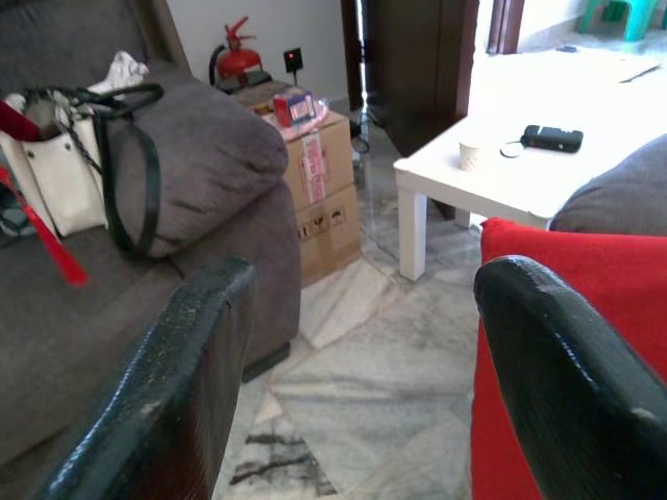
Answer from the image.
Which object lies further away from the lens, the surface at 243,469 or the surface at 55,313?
The surface at 243,469

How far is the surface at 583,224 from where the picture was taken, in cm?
42.3 cm

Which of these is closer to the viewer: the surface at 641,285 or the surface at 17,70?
The surface at 641,285

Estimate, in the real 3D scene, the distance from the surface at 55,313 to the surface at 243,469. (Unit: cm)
43.8 cm

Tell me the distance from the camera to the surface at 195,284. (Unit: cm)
8.0 cm

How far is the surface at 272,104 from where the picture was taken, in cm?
96.4 cm

